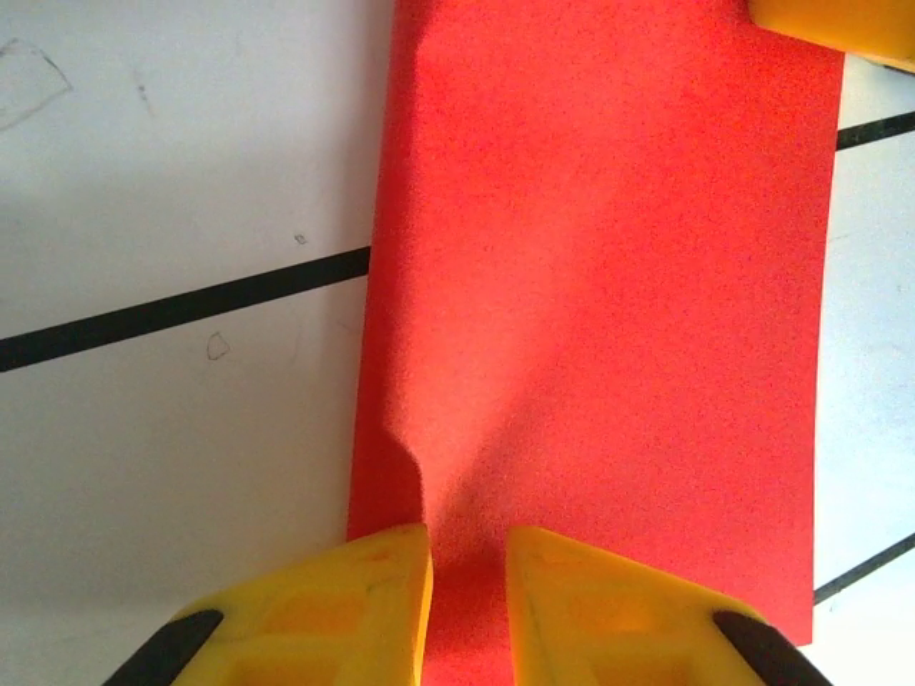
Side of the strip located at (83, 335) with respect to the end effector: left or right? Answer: Left.
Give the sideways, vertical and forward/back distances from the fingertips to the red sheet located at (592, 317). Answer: 22 millimetres to the right; 33 millimetres up; 21 millimetres forward.
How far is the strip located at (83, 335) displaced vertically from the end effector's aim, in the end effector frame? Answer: 41 millimetres up.
